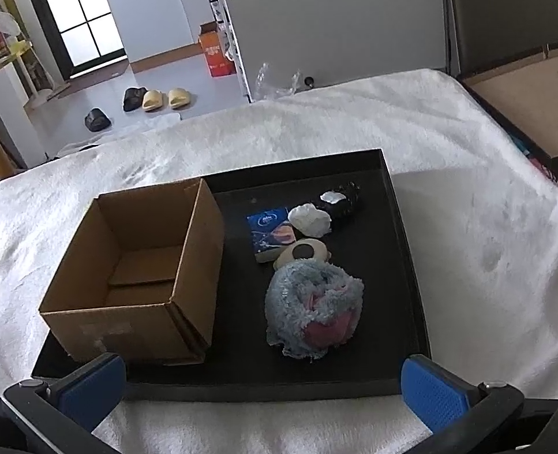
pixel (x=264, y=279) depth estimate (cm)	48
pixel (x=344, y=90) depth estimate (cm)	81
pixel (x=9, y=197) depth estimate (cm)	81
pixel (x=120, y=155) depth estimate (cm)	82
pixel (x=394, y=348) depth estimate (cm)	38
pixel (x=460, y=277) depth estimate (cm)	42
